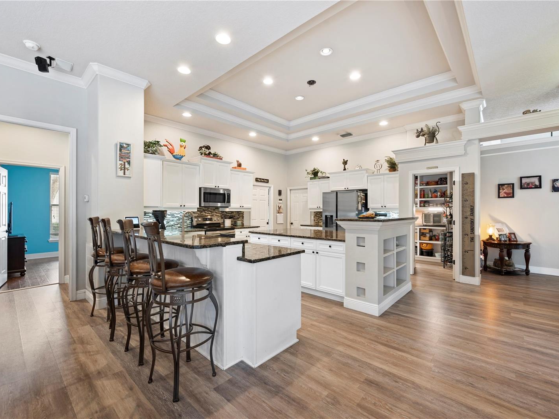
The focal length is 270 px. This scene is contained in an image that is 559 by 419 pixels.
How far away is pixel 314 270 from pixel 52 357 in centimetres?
293

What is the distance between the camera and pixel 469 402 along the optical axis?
1.74 meters

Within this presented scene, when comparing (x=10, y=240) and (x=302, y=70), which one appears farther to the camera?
(x=10, y=240)

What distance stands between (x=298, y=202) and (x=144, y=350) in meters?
6.01

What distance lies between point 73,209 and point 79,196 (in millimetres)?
191

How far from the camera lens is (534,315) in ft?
10.4

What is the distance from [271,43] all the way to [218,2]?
32.5 inches

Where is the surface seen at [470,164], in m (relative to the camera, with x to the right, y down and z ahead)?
(3.32, -0.78, 4.64)

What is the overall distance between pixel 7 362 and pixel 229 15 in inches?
141

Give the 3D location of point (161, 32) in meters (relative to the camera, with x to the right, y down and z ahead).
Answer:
(-1.26, -1.88, 2.85)

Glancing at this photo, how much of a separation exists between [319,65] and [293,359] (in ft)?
12.7

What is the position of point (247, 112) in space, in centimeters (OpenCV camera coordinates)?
(-68, -205, 563)

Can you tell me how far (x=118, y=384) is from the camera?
1888mm

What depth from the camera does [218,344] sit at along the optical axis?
7.07ft

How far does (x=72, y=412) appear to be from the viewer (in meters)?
1.64

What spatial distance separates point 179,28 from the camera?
279cm

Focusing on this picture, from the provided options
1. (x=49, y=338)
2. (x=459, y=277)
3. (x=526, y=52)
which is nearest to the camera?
(x=49, y=338)

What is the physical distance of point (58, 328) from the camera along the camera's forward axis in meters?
2.79

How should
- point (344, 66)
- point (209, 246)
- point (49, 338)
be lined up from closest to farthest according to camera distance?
point (209, 246) < point (49, 338) < point (344, 66)

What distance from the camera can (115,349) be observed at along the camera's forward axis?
2382 mm

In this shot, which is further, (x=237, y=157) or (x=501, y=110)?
(x=237, y=157)

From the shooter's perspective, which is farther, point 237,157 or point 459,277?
point 237,157

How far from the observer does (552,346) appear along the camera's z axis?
2.46 m
